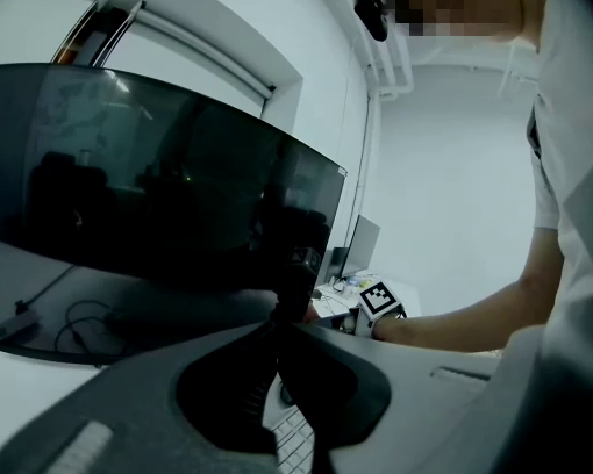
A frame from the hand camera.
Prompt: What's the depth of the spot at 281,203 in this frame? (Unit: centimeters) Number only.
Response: 26.0

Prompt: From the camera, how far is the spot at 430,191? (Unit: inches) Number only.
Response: 60.5

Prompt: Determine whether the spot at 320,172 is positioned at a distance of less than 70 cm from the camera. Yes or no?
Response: yes

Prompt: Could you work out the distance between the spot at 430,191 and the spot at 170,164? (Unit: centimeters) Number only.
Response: 206.7

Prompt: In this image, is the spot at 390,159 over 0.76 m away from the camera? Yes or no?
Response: yes

